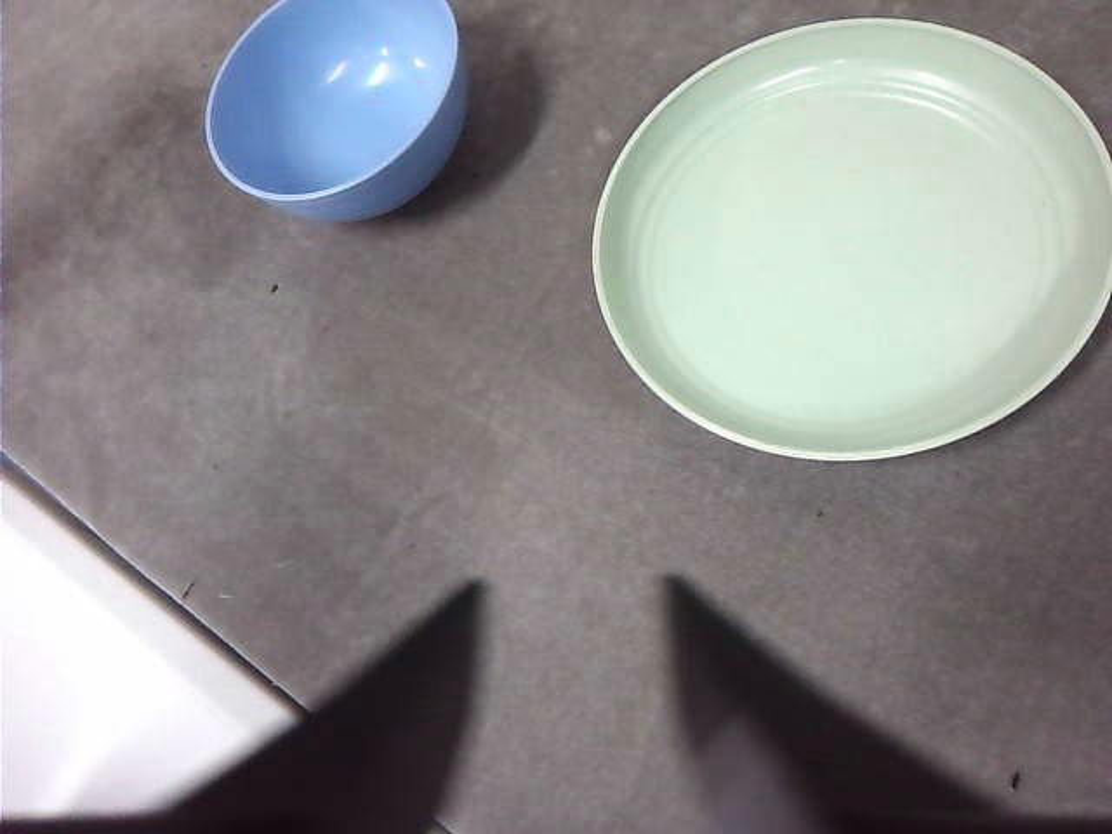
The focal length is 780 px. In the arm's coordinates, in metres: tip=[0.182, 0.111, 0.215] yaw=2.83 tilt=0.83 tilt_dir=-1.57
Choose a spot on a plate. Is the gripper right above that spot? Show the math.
Plate: pixel (857, 233)
Spot straight below the gripper: (730, 692)
Gap right in the image ~ 0.067 m
Gap up in the image ~ 0.182 m
Image right, in the arm's axes = (cos(yaw), sin(yaw)) = (cos(2.83), sin(2.83)) = (-0.952, 0.307)
Image up, in the arm's axes = (-sin(yaw), cos(yaw)) = (-0.307, -0.952)
Move = gap right * image right + gap up * image up = 0.067 * (-0.952, 0.307) + 0.182 * (-0.307, -0.952) = (-0.120, -0.153) m
New position = tip + move = (0.182, 0.111) + (-0.120, -0.153) = (0.062, -0.042) m
Length of the move = sqrt((-0.120)**2 + (-0.153)**2) = 0.194 m
Lined up (within 0.02 m)? 0.194 >= 0.02, so no
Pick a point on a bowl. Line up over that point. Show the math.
Bowl: pixel (337, 103)
Spot straight below the gripper: (730, 692)
Gap right in the image ~ -0.189 m
Gap up in the image ~ 0.305 m
Image right, in the arm's axes = (cos(yaw), sin(yaw)) = (cos(2.83), sin(2.83)) = (-0.952, 0.307)
Image up, in the arm's axes = (-sin(yaw), cos(yaw)) = (-0.307, -0.952)
Move = gap right * image right + gap up * image up = -0.189 * (-0.952, 0.307) + 0.305 * (-0.307, -0.952) = (0.086, -0.348) m
New position = tip + move = (0.182, 0.111) + (0.086, -0.348) = (0.268, -0.237) m
Length of the move = sqrt(0.086**2 + (-0.348)**2) = 0.358 m
Lined up before moving (within 0.02 m)? 0.358 >= 0.02, so no
